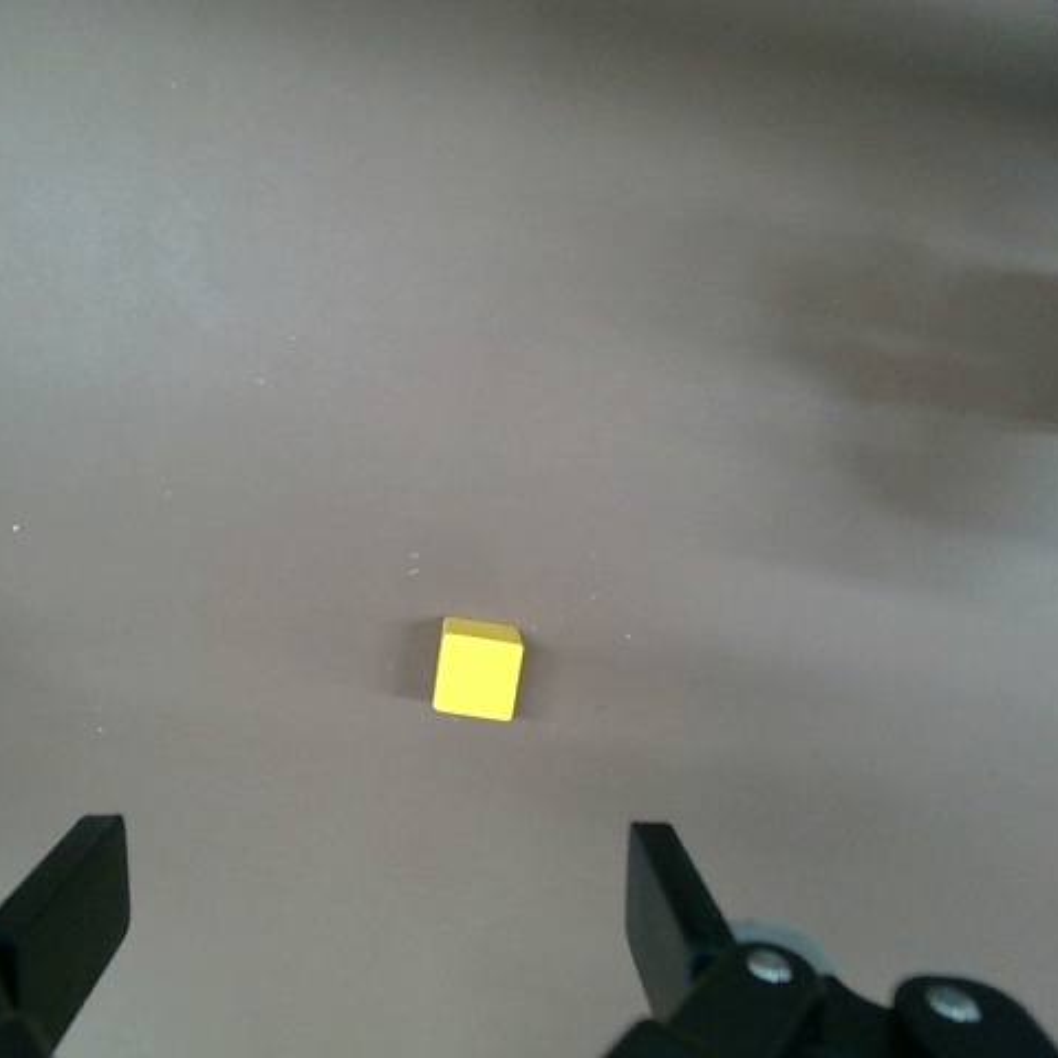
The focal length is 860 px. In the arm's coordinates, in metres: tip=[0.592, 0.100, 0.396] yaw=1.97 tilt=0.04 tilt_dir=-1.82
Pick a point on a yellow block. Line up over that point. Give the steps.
Yellow block: at (477, 666)
Where the gripper would land: (437, 566)
Error right in the image: about 0.025 m
Error up in the image: about -0.055 m
Image right, in the arm's axes = (cos(yaw), sin(yaw)) = (cos(1.97), sin(1.97)) = (-0.389, 0.921)
Image up, in the arm's axes = (-sin(yaw), cos(yaw)) = (-0.921, -0.389)
Move = error right * image right + error up * image up = 0.025 * (-0.389, 0.921) + (-0.055) * (-0.921, -0.389) = (0.041, 0.044) m
Goal = tip + move = (0.592, 0.100) + (0.041, 0.044) = (0.633, 0.144) m
Distance to move = sqrt(0.041^2 + 0.044^2) = 0.060 m
Lined up to begin with (within 0.02 m)? 0.060 >= 0.02, so no
